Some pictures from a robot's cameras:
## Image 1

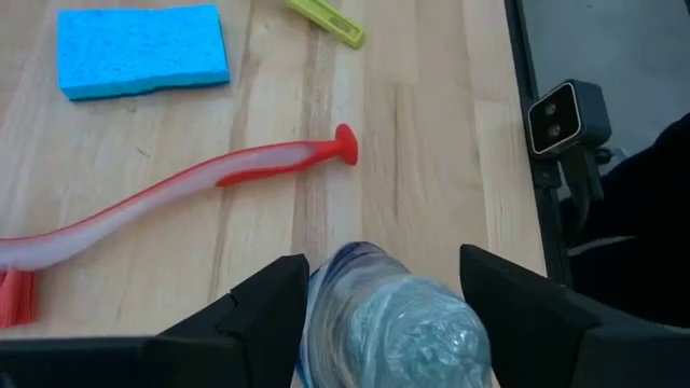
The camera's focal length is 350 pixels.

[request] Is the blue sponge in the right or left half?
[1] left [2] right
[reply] 1
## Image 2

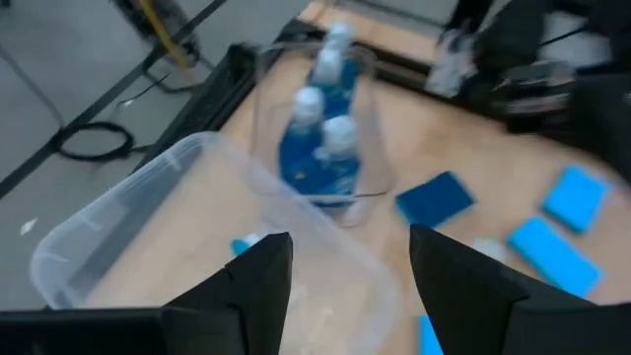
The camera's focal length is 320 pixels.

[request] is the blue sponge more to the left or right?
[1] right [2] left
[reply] 1
